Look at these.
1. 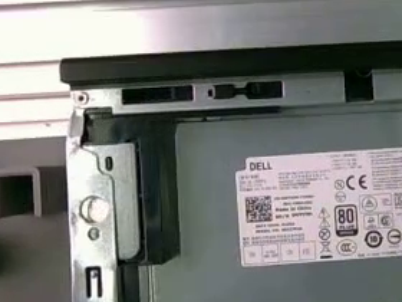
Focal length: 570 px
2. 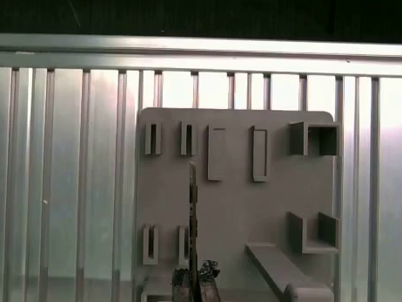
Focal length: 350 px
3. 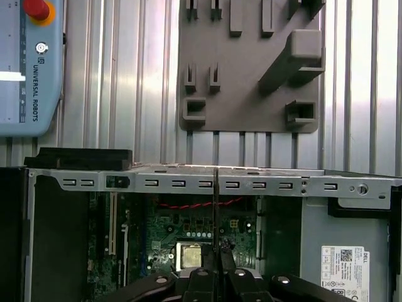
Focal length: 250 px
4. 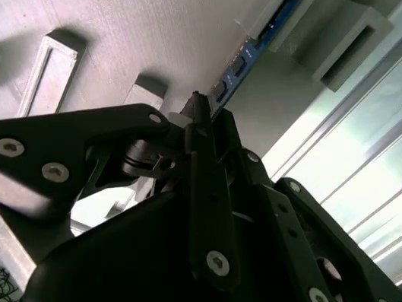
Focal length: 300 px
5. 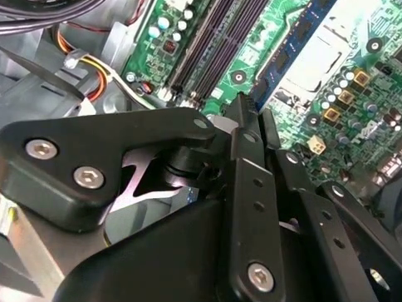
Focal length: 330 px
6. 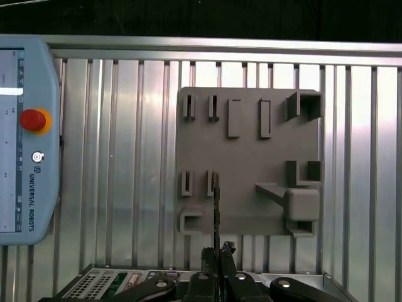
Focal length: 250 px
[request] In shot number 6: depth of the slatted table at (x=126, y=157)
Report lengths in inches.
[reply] 14.8
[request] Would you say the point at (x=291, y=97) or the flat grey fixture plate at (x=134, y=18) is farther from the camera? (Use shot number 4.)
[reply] point at (x=291, y=97)
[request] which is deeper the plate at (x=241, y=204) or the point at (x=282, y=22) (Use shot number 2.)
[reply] point at (x=282, y=22)
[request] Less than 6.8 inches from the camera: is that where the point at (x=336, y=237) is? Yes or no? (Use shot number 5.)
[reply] yes
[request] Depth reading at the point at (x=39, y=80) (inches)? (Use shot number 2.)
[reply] 14.2
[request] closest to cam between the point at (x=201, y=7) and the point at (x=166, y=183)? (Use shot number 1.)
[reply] point at (x=166, y=183)
